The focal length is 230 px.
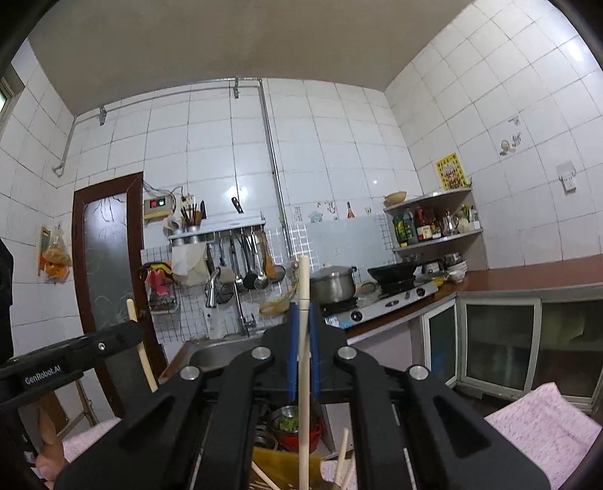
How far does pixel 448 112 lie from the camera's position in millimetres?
1374

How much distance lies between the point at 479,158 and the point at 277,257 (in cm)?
162.7

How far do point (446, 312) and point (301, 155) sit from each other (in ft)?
4.58

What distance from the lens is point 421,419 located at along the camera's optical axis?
0.05m

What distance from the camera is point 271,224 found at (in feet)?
4.76

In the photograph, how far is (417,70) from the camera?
1479 millimetres

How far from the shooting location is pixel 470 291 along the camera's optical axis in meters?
1.01

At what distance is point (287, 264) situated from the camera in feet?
4.64

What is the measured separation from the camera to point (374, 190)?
5.673 ft

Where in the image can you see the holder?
(279, 459)

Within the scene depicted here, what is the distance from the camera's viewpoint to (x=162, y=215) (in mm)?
1216

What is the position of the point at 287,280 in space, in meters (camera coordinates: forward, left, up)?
(1.416, 0.092, -0.205)

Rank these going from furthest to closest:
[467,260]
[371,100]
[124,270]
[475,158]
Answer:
[371,100]
[467,260]
[475,158]
[124,270]

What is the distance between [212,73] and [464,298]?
236.2 cm

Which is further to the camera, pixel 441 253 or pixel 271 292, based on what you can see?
pixel 441 253

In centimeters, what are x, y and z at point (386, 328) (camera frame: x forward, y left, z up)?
(92.8, -36.6, -35.2)

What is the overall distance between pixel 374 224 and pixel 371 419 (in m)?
1.73

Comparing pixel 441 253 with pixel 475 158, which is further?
pixel 441 253
